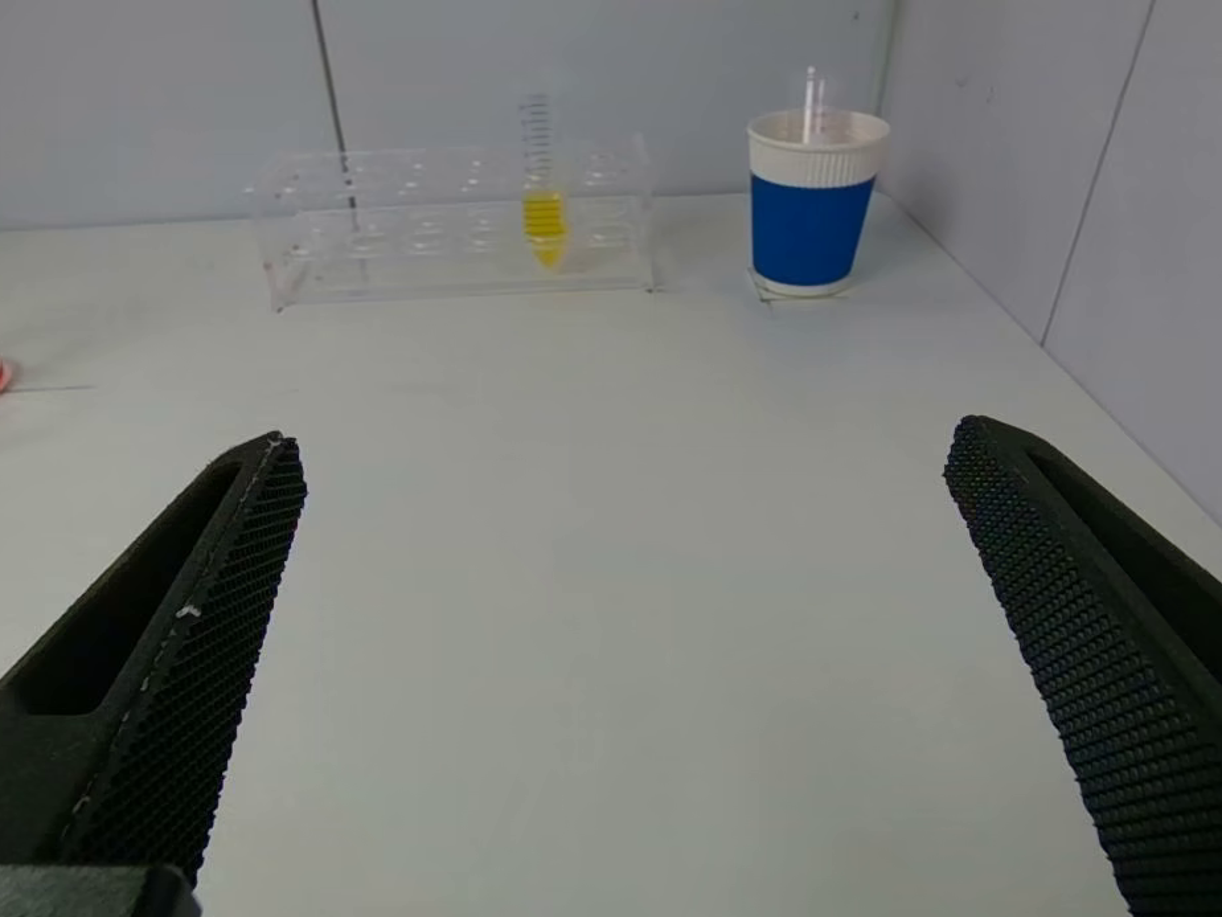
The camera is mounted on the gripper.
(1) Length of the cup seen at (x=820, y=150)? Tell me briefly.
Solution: About 0.106 metres.
